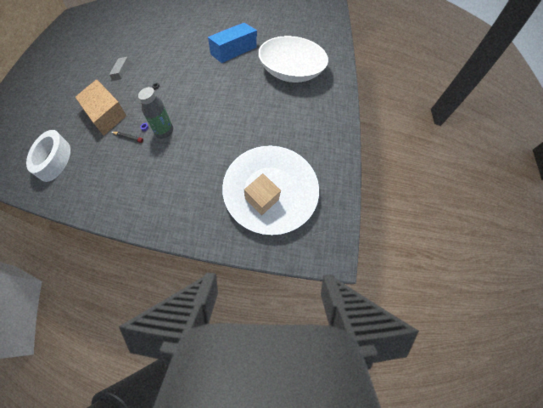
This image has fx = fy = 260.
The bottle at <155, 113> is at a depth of 40.7 cm.
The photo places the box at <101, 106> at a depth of 44.3 cm.
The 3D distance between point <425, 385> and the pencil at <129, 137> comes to 161.2 cm.
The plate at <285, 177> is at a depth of 45.5 cm.
